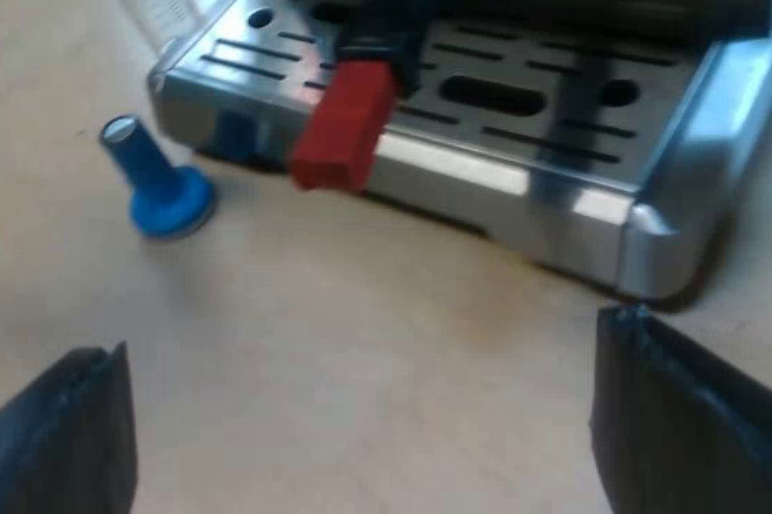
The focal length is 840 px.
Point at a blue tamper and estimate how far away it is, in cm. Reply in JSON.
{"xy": [157, 184], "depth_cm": 47.0}
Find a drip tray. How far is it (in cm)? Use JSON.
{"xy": [662, 226], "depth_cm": 34.0}
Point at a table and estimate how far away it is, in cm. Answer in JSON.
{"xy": [346, 323], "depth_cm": 41.5}
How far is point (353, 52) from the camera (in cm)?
29.1
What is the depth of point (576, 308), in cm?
38.5
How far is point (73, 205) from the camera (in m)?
0.533
